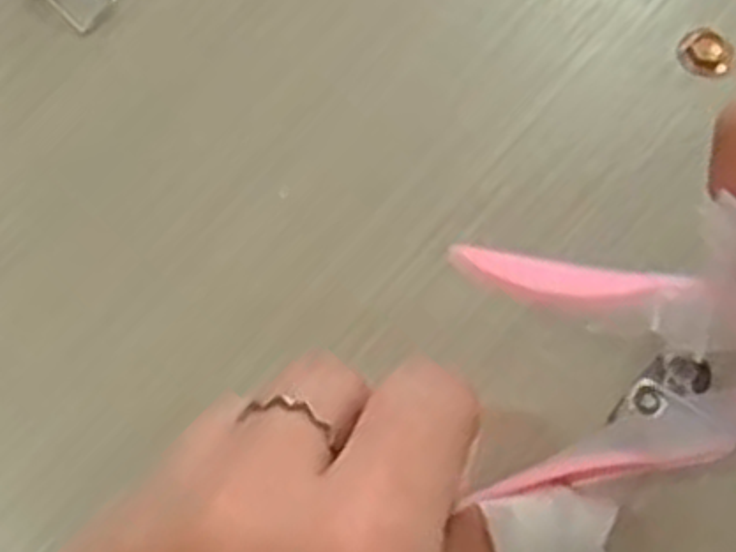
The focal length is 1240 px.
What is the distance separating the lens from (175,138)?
289mm

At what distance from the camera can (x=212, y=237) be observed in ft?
0.93

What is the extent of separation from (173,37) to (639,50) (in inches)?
4.36

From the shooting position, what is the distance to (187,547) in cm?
19.4

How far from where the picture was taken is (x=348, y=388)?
22.8 cm

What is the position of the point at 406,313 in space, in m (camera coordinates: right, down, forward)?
(0.008, 0.008, 0.275)

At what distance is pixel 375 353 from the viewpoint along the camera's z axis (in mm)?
271

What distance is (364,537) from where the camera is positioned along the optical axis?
0.19 m

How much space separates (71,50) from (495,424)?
13.6cm

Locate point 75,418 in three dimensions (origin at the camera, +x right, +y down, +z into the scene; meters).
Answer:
(-0.065, 0.031, 0.267)

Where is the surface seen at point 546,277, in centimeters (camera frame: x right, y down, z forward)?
(3.3, 0.0, 23.7)

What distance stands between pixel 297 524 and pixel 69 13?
16.3 cm

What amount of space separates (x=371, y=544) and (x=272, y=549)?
0.01 metres

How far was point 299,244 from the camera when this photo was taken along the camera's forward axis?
0.923 feet

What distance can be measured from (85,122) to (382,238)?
0.08 meters

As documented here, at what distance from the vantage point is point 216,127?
29.0 cm

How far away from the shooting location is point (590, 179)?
0.29 meters
